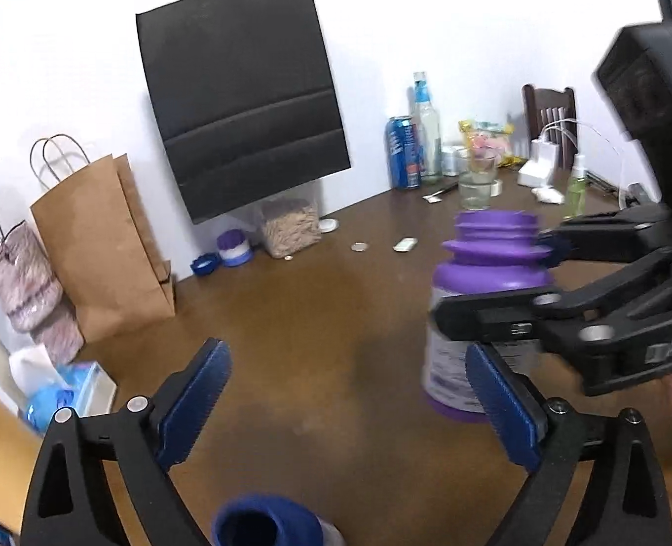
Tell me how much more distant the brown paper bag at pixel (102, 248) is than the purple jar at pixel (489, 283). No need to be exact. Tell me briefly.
Approximately 25 centimetres.
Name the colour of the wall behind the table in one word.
White
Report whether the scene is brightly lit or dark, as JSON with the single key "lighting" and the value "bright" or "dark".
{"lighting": "bright"}
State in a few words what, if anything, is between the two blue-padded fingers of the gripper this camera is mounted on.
Nothing; the gripper is open
